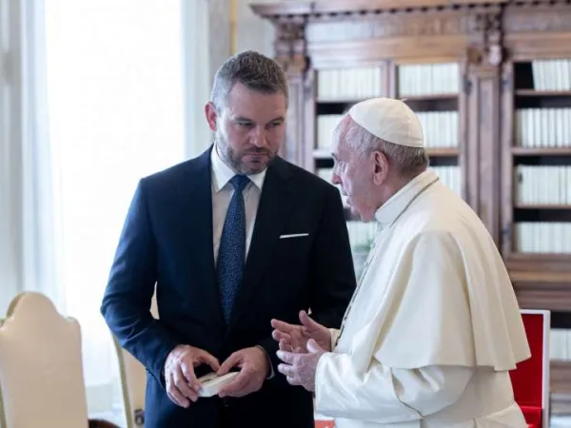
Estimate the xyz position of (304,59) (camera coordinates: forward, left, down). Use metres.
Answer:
(6.45, -0.14, -1.15)

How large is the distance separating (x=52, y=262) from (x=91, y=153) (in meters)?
0.82

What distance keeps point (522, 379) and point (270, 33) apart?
15.0 ft

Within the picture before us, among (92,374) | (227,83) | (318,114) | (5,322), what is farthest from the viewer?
(318,114)

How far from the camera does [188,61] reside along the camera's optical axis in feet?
20.2

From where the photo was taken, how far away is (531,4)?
237 inches

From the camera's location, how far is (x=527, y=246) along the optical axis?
20.4 ft

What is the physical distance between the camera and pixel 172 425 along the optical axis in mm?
2081

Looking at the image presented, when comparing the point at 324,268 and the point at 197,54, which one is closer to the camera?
the point at 324,268

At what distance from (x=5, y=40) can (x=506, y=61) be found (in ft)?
11.1

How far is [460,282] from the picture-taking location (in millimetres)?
1674

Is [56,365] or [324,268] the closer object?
[324,268]

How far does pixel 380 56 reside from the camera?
632cm

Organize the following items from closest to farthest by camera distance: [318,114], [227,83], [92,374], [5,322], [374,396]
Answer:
[374,396], [227,83], [5,322], [92,374], [318,114]

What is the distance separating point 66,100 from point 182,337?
11.5 feet

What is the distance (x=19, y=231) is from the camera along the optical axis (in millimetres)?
4877

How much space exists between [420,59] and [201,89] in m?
1.60

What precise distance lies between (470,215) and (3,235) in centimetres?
359

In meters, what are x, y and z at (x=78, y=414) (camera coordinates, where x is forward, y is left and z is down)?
(2.81, 0.67, 0.65)

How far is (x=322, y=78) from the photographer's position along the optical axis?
648cm

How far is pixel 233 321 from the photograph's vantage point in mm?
2035

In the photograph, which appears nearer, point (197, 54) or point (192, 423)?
point (192, 423)

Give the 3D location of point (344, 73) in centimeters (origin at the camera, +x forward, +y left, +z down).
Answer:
(643, -44, -104)
